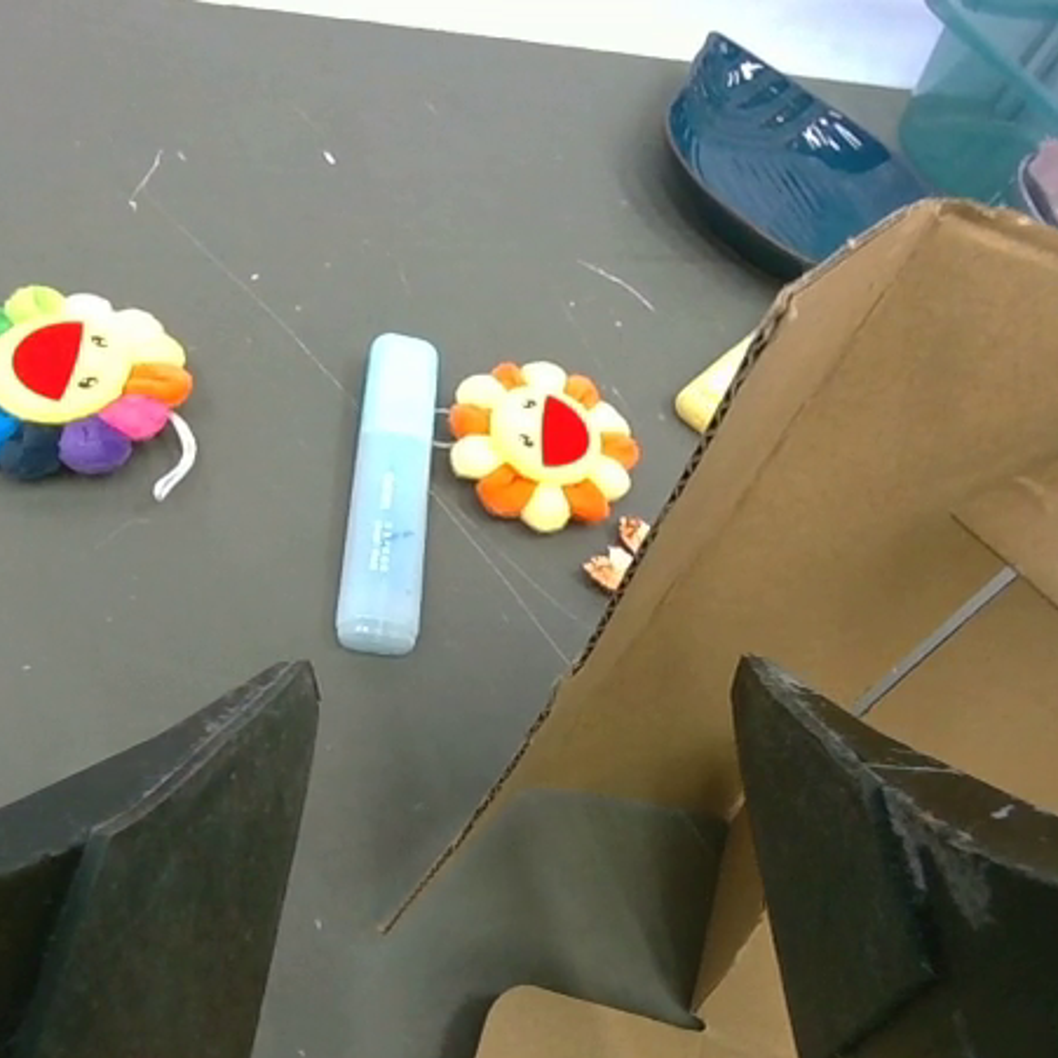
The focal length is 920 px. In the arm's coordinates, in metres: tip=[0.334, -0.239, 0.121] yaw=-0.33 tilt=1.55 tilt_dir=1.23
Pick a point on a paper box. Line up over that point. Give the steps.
Paper box: pixel (953, 357)
Spot straight below the gripper: (390, 893)
Gap right in the image ≈ 0.055 m
Gap up in the image ≈ 0.039 m
Image right, in the arm's axes = (cos(yaw), sin(yaw)) = (cos(-0.33), sin(-0.33)) = (0.946, -0.324)
Image up, in the arm's axes = (-sin(yaw), cos(yaw)) = (0.324, 0.946)
Move = gap right * image right + gap up * image up = 0.055 * (0.946, -0.324) + 0.039 * (0.324, 0.946) = (0.065, 0.019) m
Goal = tip + move = (0.334, -0.239) + (0.065, 0.019) = (0.399, -0.220) m
Length of the move = sqrt(0.065^2 + 0.019^2) = 0.068 m
Lined up before moving (within 0.02 m)? 0.068 >= 0.02, so no
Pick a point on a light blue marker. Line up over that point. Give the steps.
Light blue marker: pixel (378, 604)
Spot straight below the gripper: (390, 893)
Gap right in the image ≈ -0.013 m
Gap up in the image ≈ 0.076 m
Image right, in the arm's axes = (cos(yaw), sin(yaw)) = (cos(-0.33), sin(-0.33)) = (0.946, -0.324)
Image up, in the arm's axes = (-sin(yaw), cos(yaw)) = (0.324, 0.946)
Move = gap right * image right + gap up * image up = -0.013 * (0.946, -0.324) + 0.076 * (0.324, 0.946) = (0.012, 0.076) m
Goal = tip + move = (0.334, -0.239) + (0.012, 0.076) = (0.346, -0.163) m
Length of the move = sqrt(0.012^2 + 0.076^2) = 0.077 m
Lined up before moving (within 0.02 m)? 0.077 >= 0.02, so no
